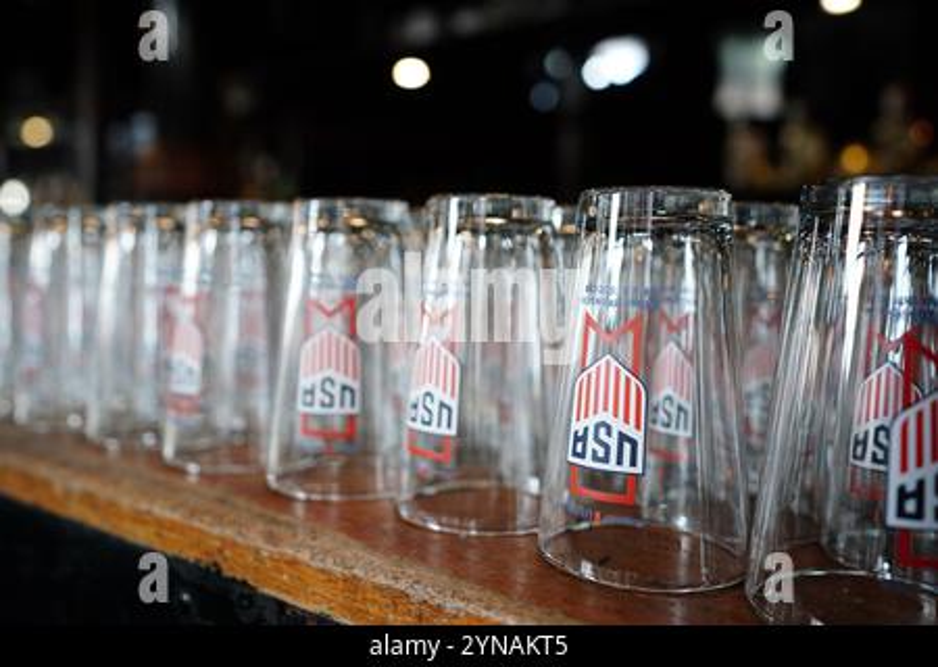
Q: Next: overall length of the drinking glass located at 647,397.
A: 15.3 cm
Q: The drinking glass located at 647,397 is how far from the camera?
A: 50.3 cm
